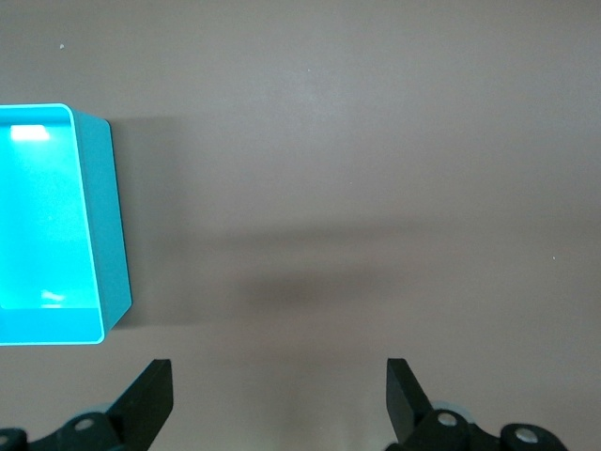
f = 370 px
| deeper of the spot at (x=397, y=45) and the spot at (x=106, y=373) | the spot at (x=106, y=373) |
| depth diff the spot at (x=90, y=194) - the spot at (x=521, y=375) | -13.8 cm |
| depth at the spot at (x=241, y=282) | 59.0 cm |
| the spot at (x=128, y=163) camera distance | 55.2 cm |
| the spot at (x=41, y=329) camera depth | 54.4 cm |
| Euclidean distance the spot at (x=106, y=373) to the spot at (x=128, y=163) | 36.9 cm |
